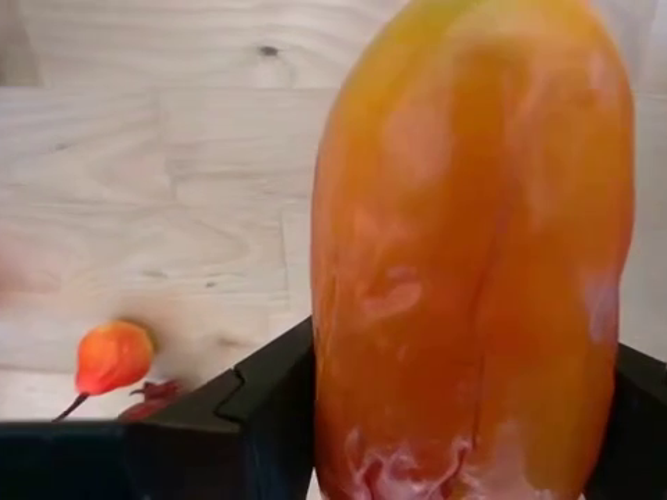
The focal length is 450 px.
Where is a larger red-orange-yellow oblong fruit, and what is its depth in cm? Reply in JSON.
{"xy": [475, 236], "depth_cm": 6.2}
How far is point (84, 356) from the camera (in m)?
0.197
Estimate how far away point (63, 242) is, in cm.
20.2
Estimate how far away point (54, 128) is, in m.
0.179
